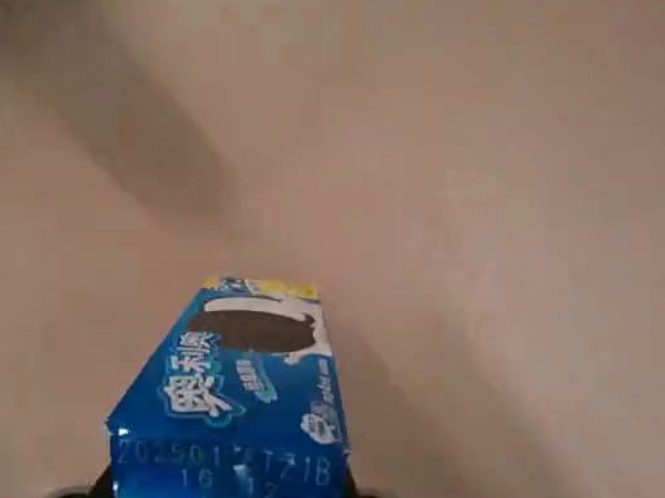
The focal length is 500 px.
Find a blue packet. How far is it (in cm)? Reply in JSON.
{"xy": [229, 438], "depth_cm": 10.3}
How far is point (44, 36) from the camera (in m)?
0.391
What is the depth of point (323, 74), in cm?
38.2
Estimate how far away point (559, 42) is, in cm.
36.0
